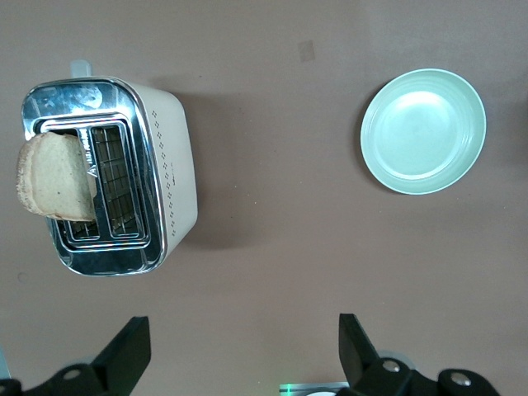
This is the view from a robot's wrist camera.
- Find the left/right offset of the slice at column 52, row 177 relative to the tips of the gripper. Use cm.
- 23.5cm to the left
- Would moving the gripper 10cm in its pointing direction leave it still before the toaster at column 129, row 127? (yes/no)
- Yes
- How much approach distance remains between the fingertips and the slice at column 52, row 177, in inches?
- ~8.0in
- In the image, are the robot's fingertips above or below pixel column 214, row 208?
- Below
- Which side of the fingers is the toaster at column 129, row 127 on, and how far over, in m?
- 0.151m to the left
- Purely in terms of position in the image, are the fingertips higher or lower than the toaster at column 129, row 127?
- Lower
